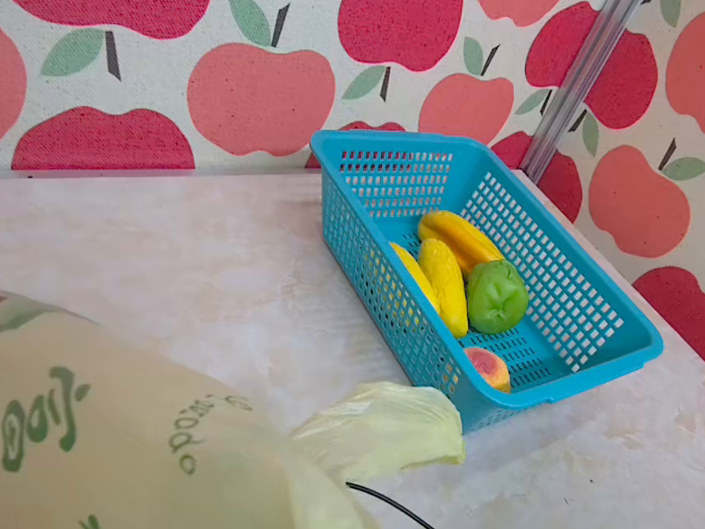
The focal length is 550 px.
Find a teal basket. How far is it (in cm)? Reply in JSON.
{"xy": [585, 336], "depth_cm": 60.5}
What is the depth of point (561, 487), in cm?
51.6
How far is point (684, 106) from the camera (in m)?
0.794
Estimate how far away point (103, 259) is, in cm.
49.8
